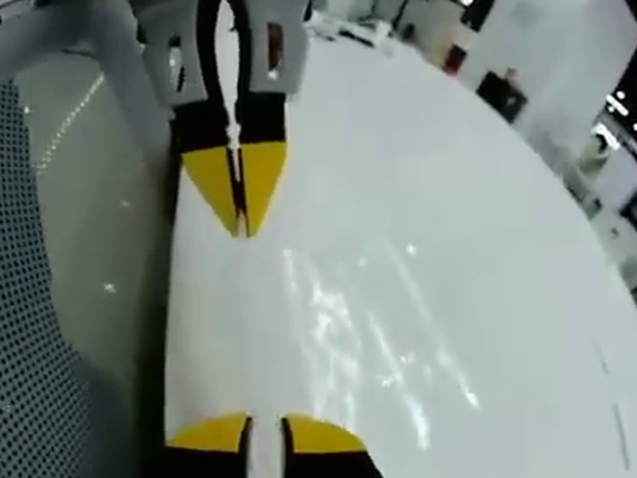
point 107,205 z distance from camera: 201 millimeters
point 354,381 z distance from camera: 198 millimeters
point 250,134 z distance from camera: 143 millimeters
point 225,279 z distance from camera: 210 millimeters
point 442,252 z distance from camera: 330 millimeters
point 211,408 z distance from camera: 153 millimeters
